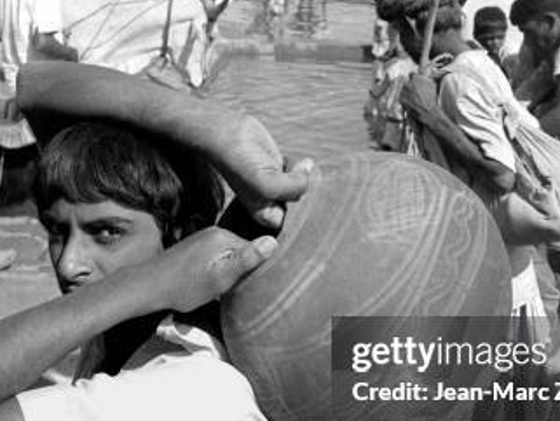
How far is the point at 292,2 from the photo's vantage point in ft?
59.4

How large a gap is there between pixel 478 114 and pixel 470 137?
0.09 metres

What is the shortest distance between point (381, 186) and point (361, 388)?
1.07 feet

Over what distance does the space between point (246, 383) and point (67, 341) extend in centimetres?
31

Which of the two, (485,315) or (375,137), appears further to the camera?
(375,137)

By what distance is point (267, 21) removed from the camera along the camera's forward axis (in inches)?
679

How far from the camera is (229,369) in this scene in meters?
1.55

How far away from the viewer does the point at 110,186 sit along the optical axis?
1.56 m

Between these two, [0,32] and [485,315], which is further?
[0,32]

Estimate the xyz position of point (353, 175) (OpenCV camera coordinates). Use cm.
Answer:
(12, -6, 164)

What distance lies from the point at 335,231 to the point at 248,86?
11.6m

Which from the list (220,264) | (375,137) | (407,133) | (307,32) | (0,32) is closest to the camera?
(220,264)

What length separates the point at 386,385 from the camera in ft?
5.23

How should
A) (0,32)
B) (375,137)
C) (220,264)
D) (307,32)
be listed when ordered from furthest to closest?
(307,32) → (0,32) → (375,137) → (220,264)

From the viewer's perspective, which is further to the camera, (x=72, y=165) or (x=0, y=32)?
(x=0, y=32)

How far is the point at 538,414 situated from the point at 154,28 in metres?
6.72

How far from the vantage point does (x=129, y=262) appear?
1.60 meters

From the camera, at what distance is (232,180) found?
1.42 meters

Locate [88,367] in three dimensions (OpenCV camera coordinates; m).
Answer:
(-0.35, 0.29, 1.84)

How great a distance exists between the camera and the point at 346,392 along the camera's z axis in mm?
1590

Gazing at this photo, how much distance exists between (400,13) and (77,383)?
262 cm

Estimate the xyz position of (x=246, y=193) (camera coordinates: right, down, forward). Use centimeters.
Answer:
(-5, -2, 143)

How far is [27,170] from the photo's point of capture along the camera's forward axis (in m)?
5.47
